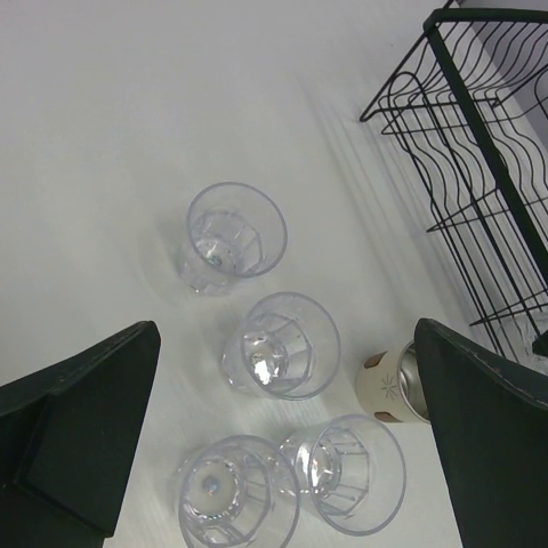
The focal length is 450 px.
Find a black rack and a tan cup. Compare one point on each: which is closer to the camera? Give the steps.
Black rack: at (485, 77), depth ≈ 70.6 cm
Tan cup: at (388, 388), depth ≈ 39.2 cm
Comparison: 39.2 < 70.6
Answer: tan cup
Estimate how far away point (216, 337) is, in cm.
41.0
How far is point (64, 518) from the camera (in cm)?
8.8
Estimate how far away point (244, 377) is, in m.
0.375
